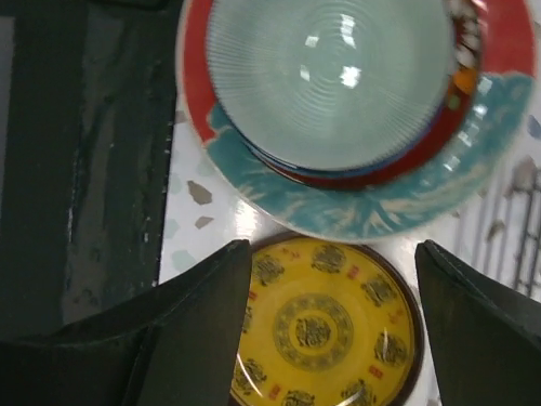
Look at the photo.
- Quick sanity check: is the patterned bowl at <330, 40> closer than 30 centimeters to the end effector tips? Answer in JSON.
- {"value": true}
